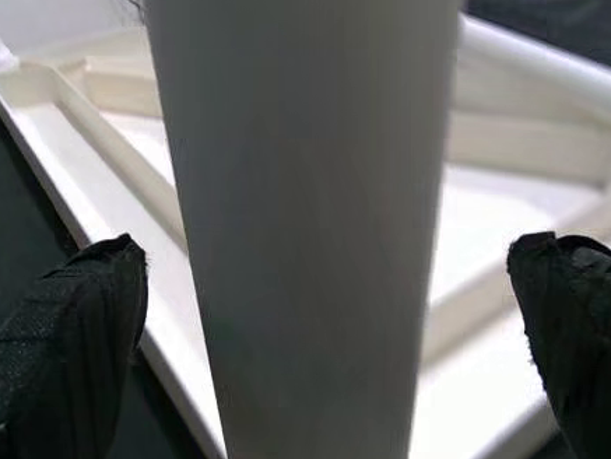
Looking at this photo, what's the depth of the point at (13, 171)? 381 millimetres.
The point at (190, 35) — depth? 69 millimetres.
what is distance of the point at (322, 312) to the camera 87 millimetres.
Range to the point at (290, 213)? 78 millimetres.
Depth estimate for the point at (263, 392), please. 97 millimetres.
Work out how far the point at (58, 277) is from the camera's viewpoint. 83 millimetres.
